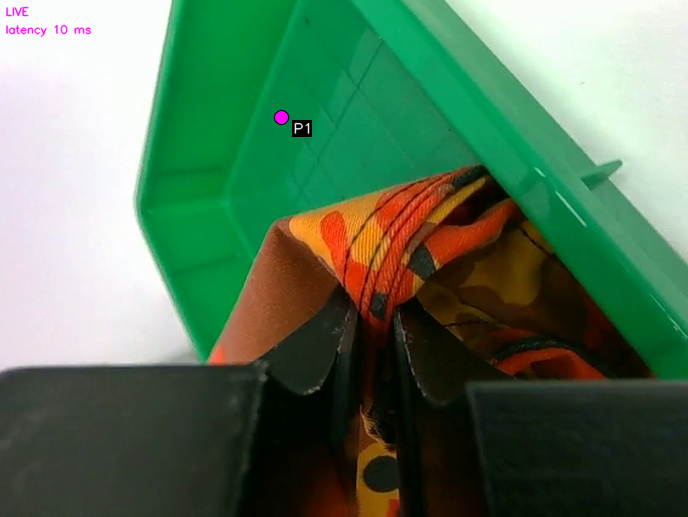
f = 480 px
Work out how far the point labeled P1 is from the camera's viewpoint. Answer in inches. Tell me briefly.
11.1 in.
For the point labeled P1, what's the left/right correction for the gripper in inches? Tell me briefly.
From here, 2.2 in to the left.
